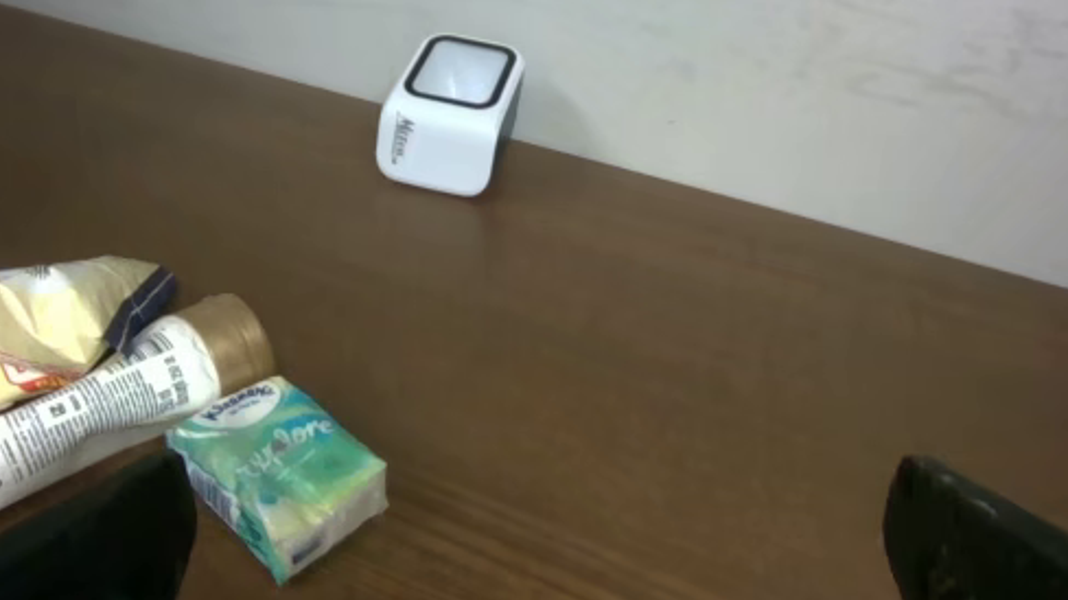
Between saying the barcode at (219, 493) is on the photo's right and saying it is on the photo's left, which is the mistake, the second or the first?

The first

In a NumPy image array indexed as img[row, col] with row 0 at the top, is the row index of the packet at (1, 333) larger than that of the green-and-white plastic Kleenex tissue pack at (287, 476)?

No

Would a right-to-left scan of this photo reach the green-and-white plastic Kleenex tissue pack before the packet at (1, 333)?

Yes

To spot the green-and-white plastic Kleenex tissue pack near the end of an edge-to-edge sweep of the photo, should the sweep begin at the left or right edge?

Right

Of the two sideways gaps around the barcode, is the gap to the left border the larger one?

No

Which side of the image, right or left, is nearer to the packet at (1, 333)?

Left

